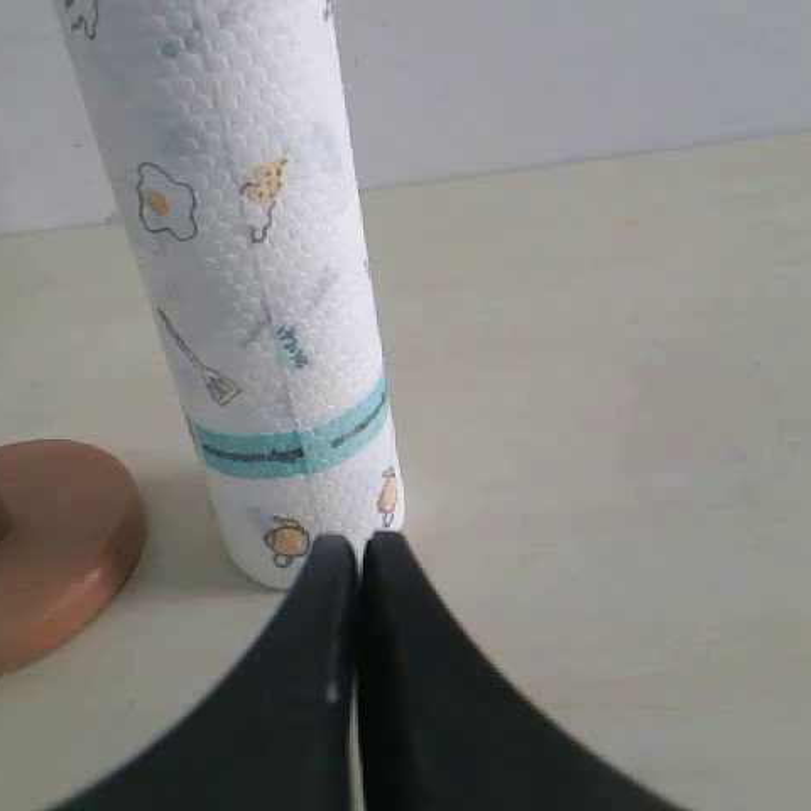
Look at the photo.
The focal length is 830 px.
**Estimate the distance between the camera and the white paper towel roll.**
24.0 cm

